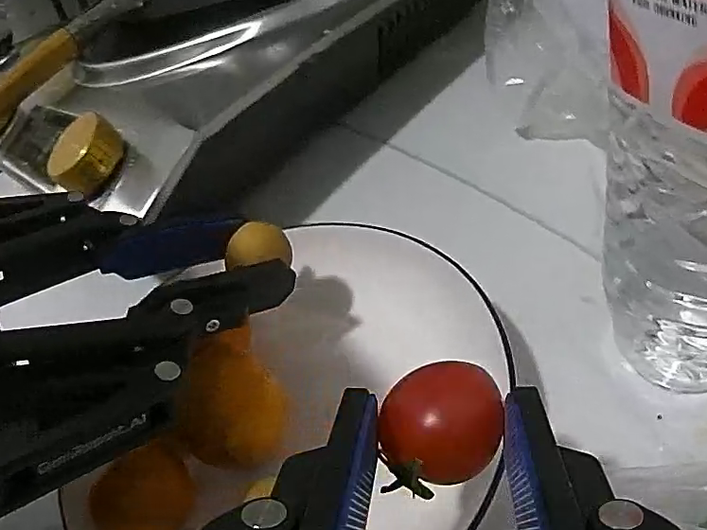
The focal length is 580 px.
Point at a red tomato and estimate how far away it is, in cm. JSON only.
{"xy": [444, 415], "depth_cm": 11.4}
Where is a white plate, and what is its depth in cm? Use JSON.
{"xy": [376, 309], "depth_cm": 23.2}
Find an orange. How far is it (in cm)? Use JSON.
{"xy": [144, 497], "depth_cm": 16.1}
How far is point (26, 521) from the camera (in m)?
0.195
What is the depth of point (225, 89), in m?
0.261
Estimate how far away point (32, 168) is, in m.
0.294
